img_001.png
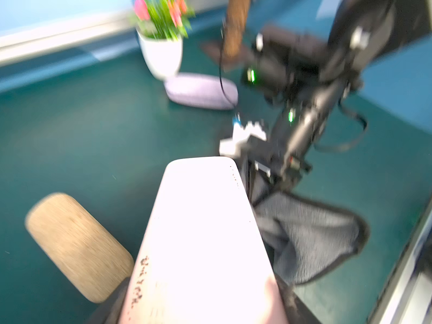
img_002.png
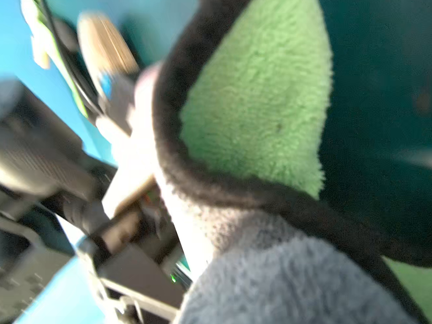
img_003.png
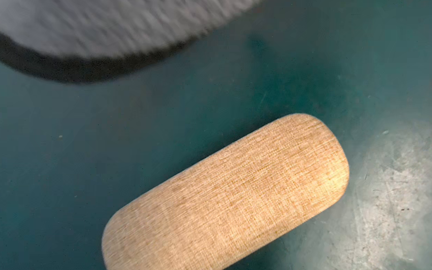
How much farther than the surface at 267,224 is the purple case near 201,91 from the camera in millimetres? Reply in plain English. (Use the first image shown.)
Behind the surface at 267,224, at a greater camera distance, sits the purple case near 201,91, by 124 mm.
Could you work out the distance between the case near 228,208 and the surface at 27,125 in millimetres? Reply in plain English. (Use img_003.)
The estimated distance from the surface at 27,125 to the case near 228,208 is 187 mm.
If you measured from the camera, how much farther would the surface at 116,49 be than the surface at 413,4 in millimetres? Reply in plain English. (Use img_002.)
The front-to-back separation from the surface at 413,4 back to the surface at 116,49 is 151 mm.
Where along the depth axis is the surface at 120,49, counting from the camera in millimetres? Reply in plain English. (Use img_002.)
The camera's distance to the surface at 120,49 comes out to 219 mm.
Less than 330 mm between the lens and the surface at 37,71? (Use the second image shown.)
no
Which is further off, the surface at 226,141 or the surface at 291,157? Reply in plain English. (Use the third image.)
Of the pair the surface at 226,141 and the surface at 291,157, the one farther out is the surface at 226,141.
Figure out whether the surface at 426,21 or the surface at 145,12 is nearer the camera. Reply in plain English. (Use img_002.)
From the camera's viewpoint, the closer of the surface at 145,12 and the surface at 426,21 is the surface at 426,21.
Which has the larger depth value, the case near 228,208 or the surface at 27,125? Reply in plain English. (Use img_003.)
Between the surface at 27,125 and the case near 228,208, the one that lies farther from the camera is the surface at 27,125.
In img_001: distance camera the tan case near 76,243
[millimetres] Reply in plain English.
Looking through the camera, the tan case near 76,243 is about 205 mm away.
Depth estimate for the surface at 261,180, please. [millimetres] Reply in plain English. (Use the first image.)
The distance from the camera to the surface at 261,180 is 244 mm.
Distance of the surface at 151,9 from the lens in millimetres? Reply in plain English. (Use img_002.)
Measured from the camera, the surface at 151,9 is 174 mm away.
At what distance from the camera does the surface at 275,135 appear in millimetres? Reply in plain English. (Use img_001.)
The distance from the camera to the surface at 275,135 is 242 mm.
